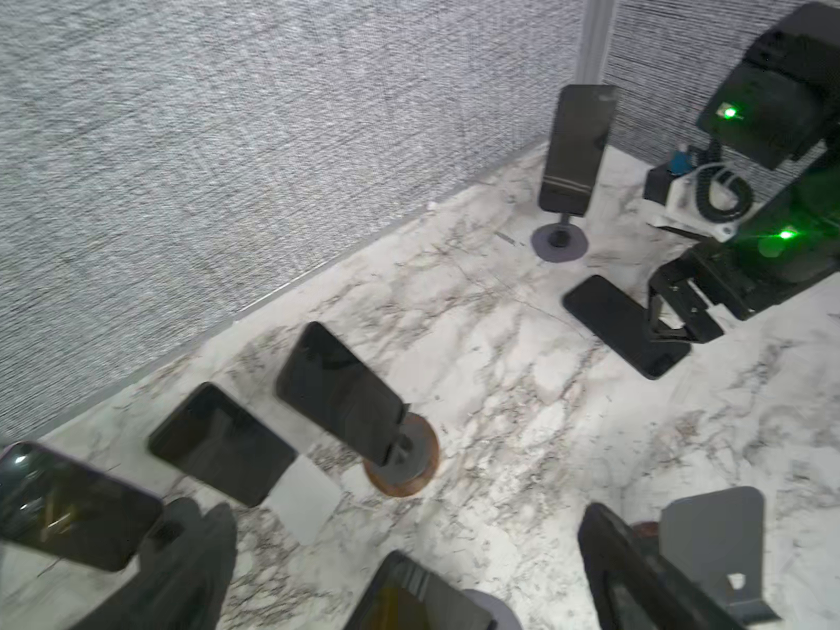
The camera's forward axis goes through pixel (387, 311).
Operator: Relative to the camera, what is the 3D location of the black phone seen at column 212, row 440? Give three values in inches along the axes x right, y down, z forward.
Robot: (-7.1, 4.1, 13.0)
